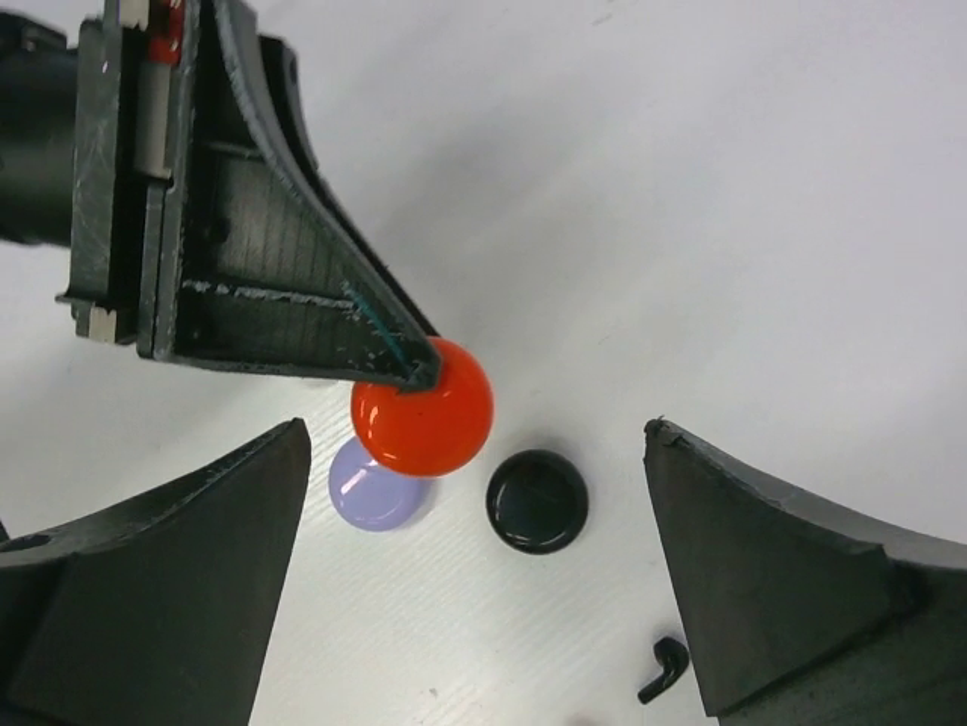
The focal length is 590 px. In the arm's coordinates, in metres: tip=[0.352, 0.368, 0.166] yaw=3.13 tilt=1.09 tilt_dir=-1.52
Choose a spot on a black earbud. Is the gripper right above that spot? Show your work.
Black earbud: pixel (673, 660)
Where the gripper would land: (513, 455)
Error right in the image ≈ 0.071 m
Error up in the image ≈ -0.091 m
Image right, in the arm's axes = (cos(yaw), sin(yaw)) = (cos(3.13), sin(3.13)) = (-1.000, 0.012)
Image up, in the arm's axes = (-sin(yaw), cos(yaw)) = (-0.012, -1.000)
Move = error right × image right + error up × image up = 0.071 × (-1.000, 0.012) + (-0.091) × (-0.012, -1.000) = (-0.070, 0.092) m
New position = tip + move = (0.352, 0.368) + (-0.070, 0.092) = (0.282, 0.460) m
Length of the move = √((-0.070)² + 0.092²) = 0.116 m
Lined up (within 0.02 m)? 0.116 ≥ 0.02, so no
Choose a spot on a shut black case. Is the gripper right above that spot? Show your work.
Shut black case: pixel (537, 502)
Where the gripper would land: (513, 455)
Error right in the image ≈ 0.011 m
Error up in the image ≈ -0.022 m
Image right, in the arm's axes = (cos(yaw), sin(yaw)) = (cos(3.13), sin(3.13)) = (-1.000, 0.012)
Image up, in the arm's axes = (-sin(yaw), cos(yaw)) = (-0.012, -1.000)
Move = error right × image right + error up × image up = 0.011 × (-1.000, 0.012) + (-0.022) × (-0.012, -1.000) = (-0.011, 0.022) m
New position = tip + move = (0.352, 0.368) + (-0.011, 0.022) = (0.341, 0.390) m
Length of the move = √((-0.011)² + 0.022²) = 0.025 m
Lined up (within 0.02 m)? 0.025 ≥ 0.02, so no
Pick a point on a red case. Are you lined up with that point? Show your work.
Red case: pixel (420, 410)
Where the gripper would land: (513, 455)
Error right in the image ≈ -0.024 m
Error up in the image ≈ 0.011 m
Image right, in the arm's axes = (cos(yaw), sin(yaw)) = (cos(3.13), sin(3.13)) = (-1.000, 0.012)
Image up, in the arm's axes = (-sin(yaw), cos(yaw)) = (-0.012, -1.000)
Move = error right × image right + error up × image up = -0.024 × (-1.000, 0.012) + 0.011 × (-0.012, -1.000) = (0.024, -0.011) m
New position = tip + move = (0.352, 0.368) + (0.024, -0.011) = (0.376, 0.357) m
Length of the move = √(0.024² + (-0.011)²) = 0.026 m
Lined up (within 0.02 m)? 0.026 ≥ 0.02, so no
